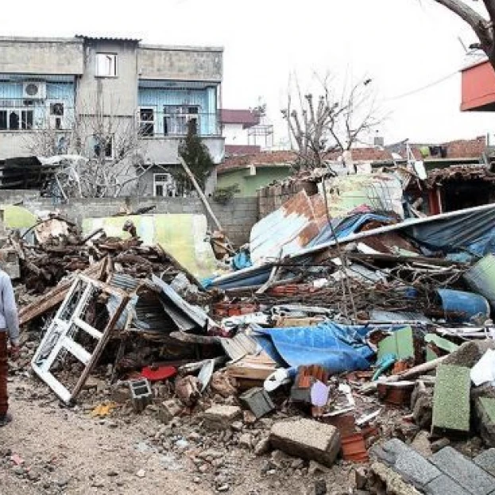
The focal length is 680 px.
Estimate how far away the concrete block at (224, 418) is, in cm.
572.3
